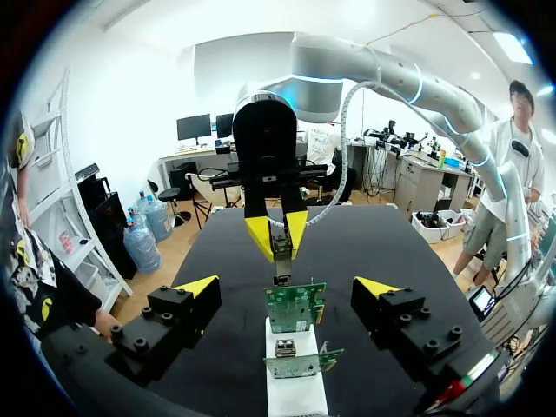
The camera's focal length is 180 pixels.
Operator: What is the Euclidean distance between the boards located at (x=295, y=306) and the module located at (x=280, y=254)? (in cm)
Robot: 7.1
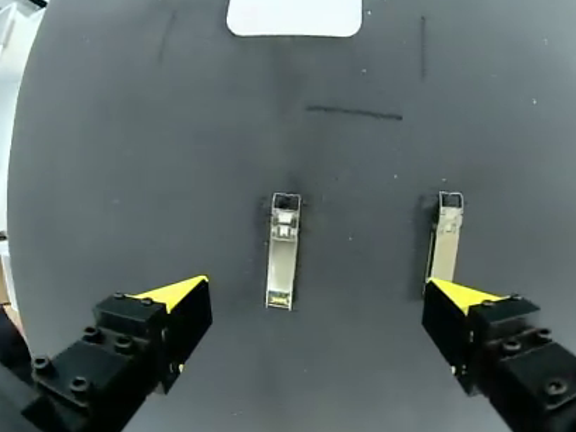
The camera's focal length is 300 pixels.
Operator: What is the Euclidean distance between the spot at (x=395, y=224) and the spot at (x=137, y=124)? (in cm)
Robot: 16.6
